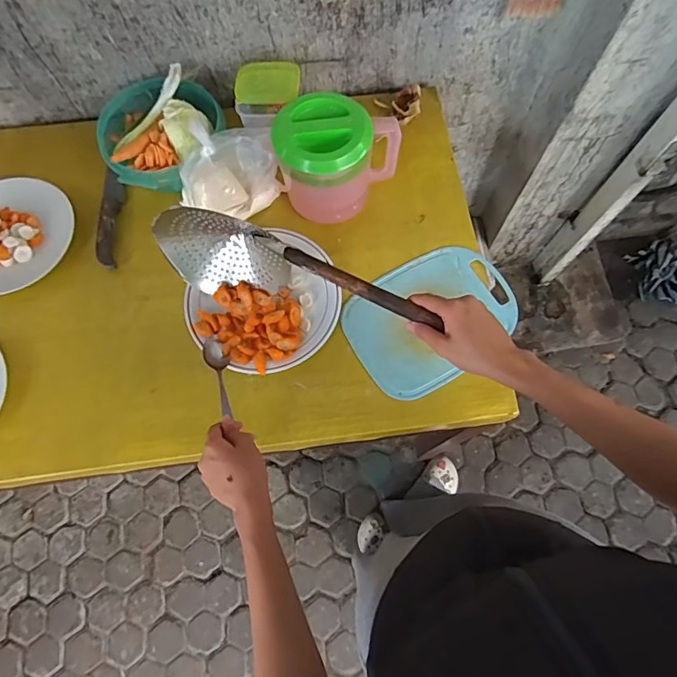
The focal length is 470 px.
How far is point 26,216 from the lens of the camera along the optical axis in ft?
2.491

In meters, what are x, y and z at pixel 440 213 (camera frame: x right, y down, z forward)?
(0.169, -0.208, 0.762)

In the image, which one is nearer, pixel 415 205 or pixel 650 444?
pixel 650 444

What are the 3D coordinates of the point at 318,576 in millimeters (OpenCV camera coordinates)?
(-52, 662, 1349)

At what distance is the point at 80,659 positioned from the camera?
1316 mm

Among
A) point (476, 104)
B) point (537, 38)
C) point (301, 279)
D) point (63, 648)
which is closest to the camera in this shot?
point (301, 279)

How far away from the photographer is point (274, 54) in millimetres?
773

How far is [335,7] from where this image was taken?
70.7 cm

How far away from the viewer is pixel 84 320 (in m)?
0.713

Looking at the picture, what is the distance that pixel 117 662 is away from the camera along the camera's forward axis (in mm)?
1310

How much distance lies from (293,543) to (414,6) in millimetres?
1318

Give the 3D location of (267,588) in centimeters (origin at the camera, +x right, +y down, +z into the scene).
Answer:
(-6.4, 22.9, 44.6)

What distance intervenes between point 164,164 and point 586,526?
144.5cm

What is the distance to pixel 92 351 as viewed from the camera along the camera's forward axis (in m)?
0.698

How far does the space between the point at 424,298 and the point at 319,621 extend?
1.153 meters

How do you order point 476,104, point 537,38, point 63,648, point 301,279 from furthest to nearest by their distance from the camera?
point 63,648, point 476,104, point 537,38, point 301,279

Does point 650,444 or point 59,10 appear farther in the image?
point 59,10

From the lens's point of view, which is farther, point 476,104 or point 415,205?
point 476,104

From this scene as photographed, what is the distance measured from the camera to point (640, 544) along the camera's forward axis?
1339 millimetres

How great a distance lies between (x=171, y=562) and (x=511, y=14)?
4.981ft

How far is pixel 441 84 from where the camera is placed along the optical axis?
0.883 m

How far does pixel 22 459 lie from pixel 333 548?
913mm

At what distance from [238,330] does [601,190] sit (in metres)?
0.948
